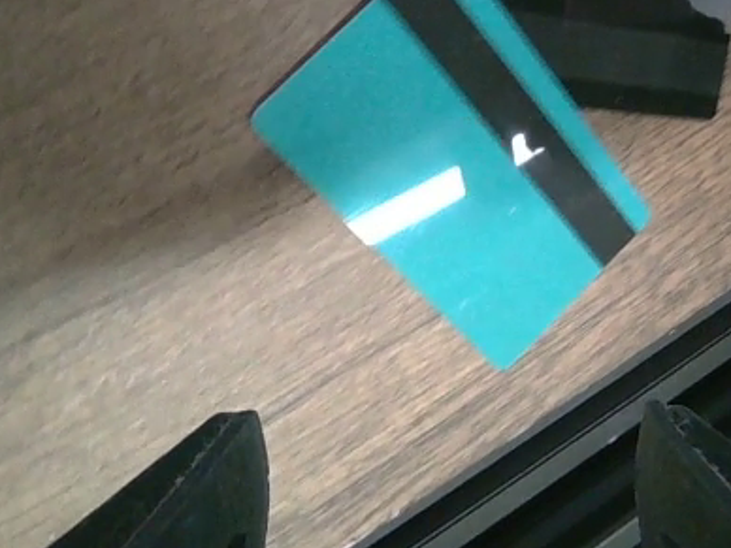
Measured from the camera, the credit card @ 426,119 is 156 millimetres away.
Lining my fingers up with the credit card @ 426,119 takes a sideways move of 5 millimetres to the left.
